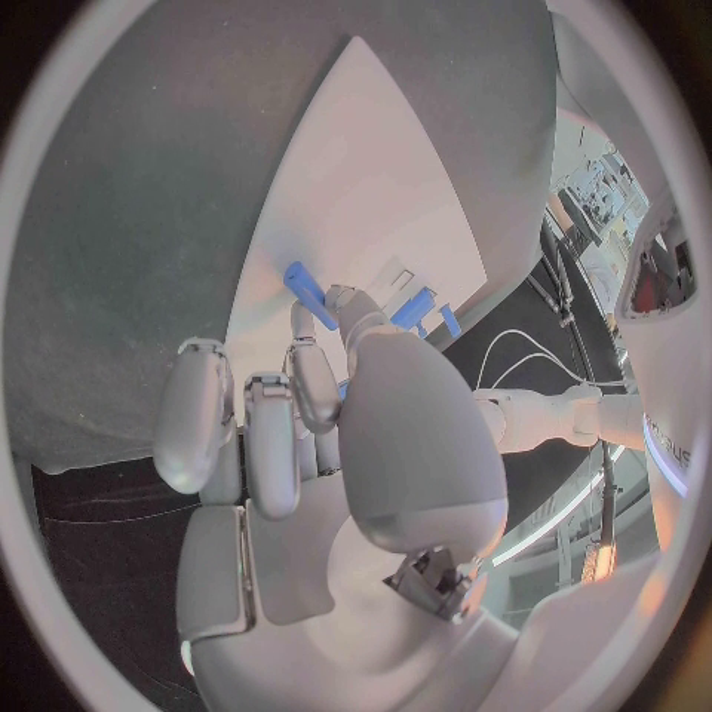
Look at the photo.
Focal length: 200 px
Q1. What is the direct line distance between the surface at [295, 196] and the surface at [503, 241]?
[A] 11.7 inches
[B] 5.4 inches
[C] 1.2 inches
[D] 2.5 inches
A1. [A] 11.7 inches

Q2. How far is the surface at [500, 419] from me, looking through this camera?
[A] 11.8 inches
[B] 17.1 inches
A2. [A] 11.8 inches

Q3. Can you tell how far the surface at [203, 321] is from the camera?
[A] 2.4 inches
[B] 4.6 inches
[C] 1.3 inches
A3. [B] 4.6 inches

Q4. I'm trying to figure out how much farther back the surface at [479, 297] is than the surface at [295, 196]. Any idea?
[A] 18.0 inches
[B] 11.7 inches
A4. [B] 11.7 inches

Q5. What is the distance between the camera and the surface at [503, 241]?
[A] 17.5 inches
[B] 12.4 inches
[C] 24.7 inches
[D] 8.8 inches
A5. [D] 8.8 inches

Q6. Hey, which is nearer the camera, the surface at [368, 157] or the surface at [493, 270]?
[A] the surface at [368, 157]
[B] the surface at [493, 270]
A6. [A] the surface at [368, 157]

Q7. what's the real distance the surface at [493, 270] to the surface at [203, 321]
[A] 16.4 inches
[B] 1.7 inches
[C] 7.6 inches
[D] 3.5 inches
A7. [A] 16.4 inches

